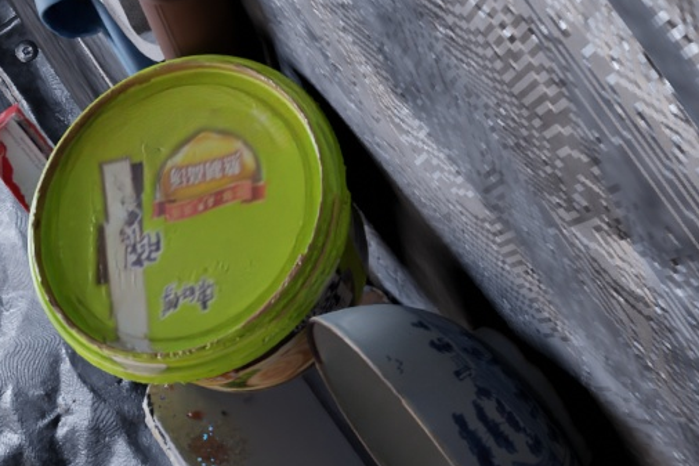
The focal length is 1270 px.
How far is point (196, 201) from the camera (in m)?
0.519
